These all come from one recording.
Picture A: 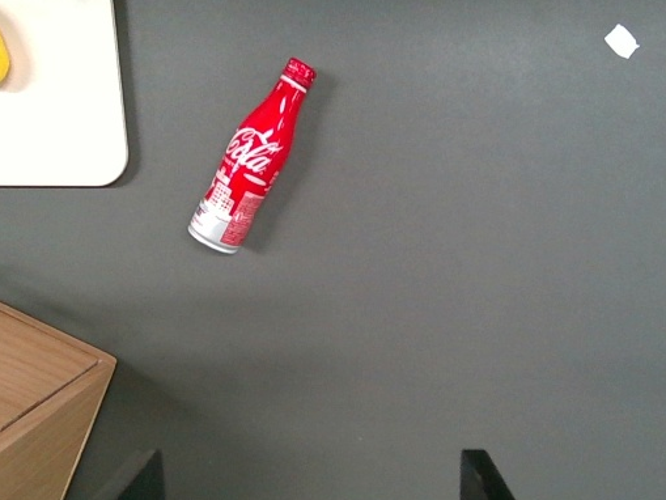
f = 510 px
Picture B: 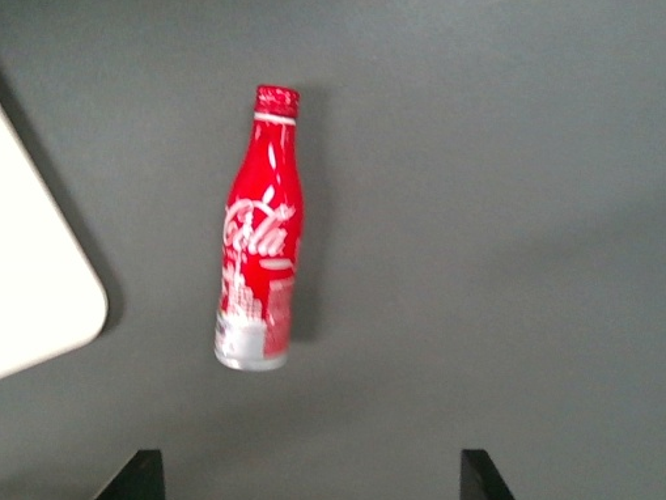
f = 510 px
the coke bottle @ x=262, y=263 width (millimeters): 50
